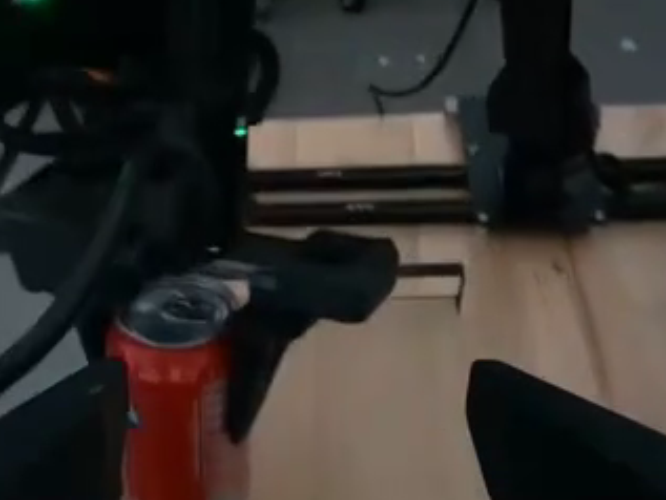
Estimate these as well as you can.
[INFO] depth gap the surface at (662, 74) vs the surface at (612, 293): 1679 millimeters.
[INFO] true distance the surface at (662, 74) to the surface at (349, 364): 2246 millimeters.
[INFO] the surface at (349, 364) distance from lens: 440 millimeters.
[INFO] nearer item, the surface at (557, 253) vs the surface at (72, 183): The surface at (72, 183).
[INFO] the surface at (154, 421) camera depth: 269 millimeters.
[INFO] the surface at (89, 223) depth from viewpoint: 215 millimeters.
